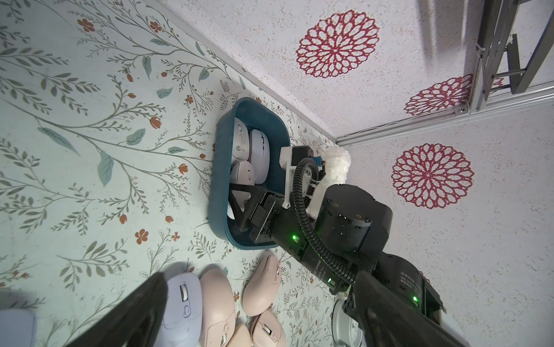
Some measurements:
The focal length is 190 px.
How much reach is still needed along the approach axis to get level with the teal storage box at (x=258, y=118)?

I'd say 13.7 inches.

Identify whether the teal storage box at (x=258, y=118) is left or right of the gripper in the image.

Hmm, left.

